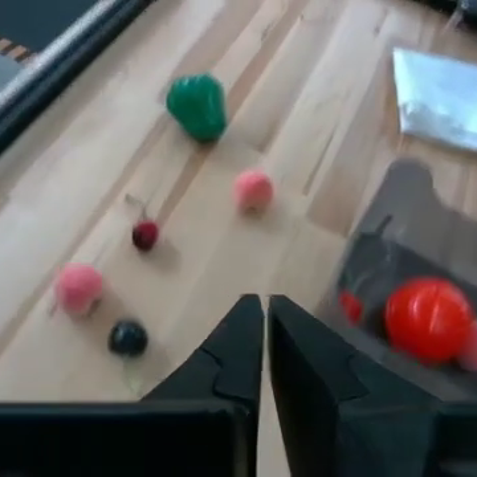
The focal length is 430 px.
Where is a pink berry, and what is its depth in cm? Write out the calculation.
Pixel: (253, 186)
Edges: (254, 170), (254, 210)
Size in pixels = 210 - 170 = 40 px
Physical size ~ 3.1 cm
Distance from the camera = focal length * physical size / size in pixels = 430 * 3.1 / 40 = 33.3 cm
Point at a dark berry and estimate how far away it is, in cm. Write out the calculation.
Pixel: (127, 338)
Edges: (109, 338), (147, 338)
Size in pixels = 147 - 109 = 38 px
Physical size ~ 2.4 cm
Distance from the camera = focal length * physical size / size in pixels = 430 * 2.4 / 38 = 27.2 cm
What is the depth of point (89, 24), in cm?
40.4
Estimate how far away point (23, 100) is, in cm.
35.0
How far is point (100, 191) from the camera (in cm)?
33.6
